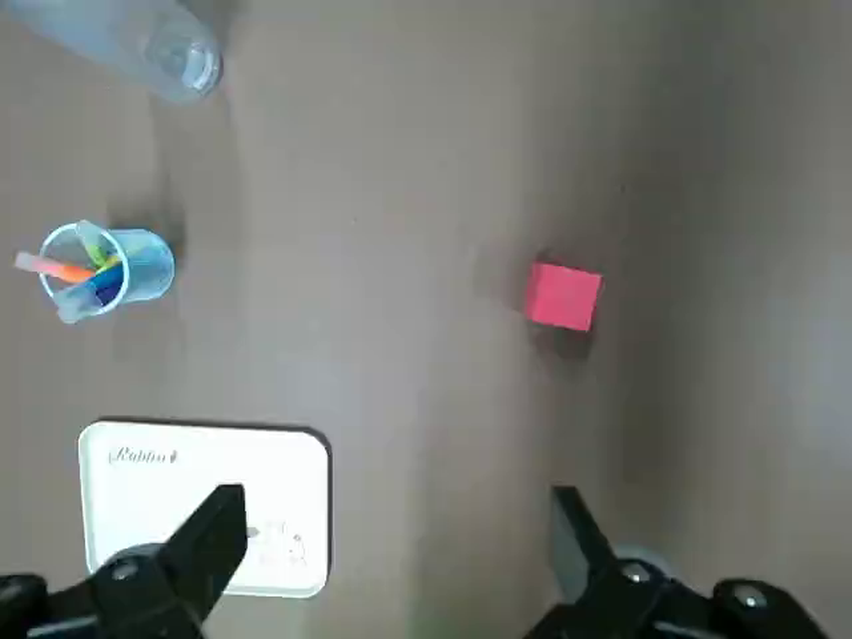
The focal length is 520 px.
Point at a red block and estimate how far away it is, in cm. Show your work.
Location: (561, 293)
Edge pixels: (555, 325), (568, 269)
Size in pixels = √((568 − 555)² + (325 − 269)²) = 57 px
Physical size ≈ 5.9 cm
Depth = focal length × physical size / size in pixels = 520 × 5.9 / 57 = 53.8 cm
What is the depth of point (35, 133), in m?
0.578
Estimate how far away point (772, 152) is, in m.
0.567
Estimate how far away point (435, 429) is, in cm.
62.3
